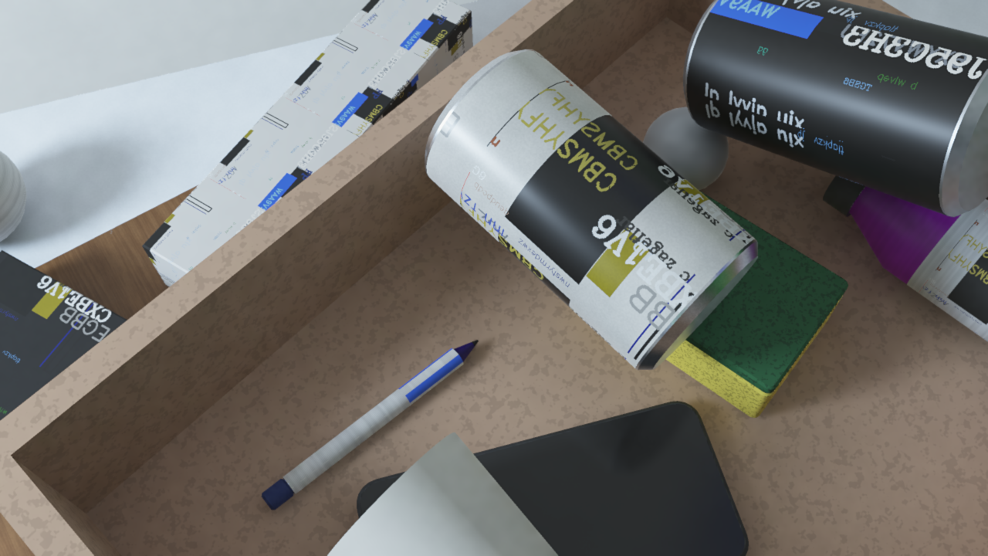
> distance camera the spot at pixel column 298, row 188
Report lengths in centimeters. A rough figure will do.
41
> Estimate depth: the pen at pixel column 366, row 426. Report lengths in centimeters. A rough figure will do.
42
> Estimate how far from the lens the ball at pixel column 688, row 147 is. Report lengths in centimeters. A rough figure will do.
46
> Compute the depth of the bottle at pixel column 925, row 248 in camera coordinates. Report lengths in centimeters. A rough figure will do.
43
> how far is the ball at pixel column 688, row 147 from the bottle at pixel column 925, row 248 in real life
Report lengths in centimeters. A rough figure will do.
11
